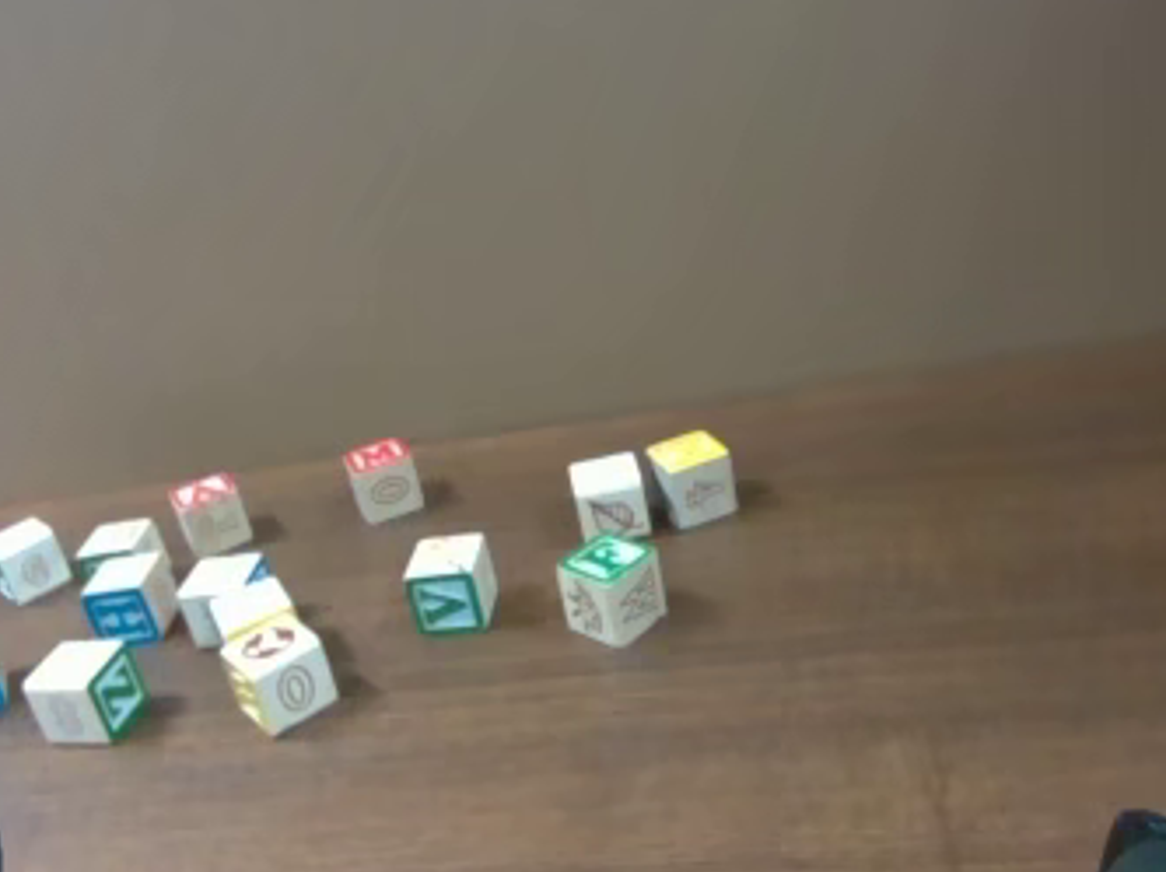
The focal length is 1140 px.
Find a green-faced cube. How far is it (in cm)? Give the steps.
Position in the image: (453, 562)
Edges: (451, 537), (451, 632)
Span in pixels = 632 - 537 = 95 px
Physical span ≈ 3.9 cm
Distance = focal length × physical span / span in pixels = 1140 × 3.9 / 95 = 46.8 cm
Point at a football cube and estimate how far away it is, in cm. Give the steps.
Position in the image: (607, 576)
Edges: (600, 537), (623, 643)
Span in pixels = √((623 - 600)² + (643 - 537)²) = 108 px
Physical span ≈ 4.2 cm
Distance = focal length × physical span / span in pixels = 1140 × 4.2 / 108 = 44.3 cm
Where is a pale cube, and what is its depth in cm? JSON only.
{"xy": [22, 555], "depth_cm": 56.5}
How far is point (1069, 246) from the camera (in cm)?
57.4
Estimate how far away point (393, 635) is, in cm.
47.8
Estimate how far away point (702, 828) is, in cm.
34.5
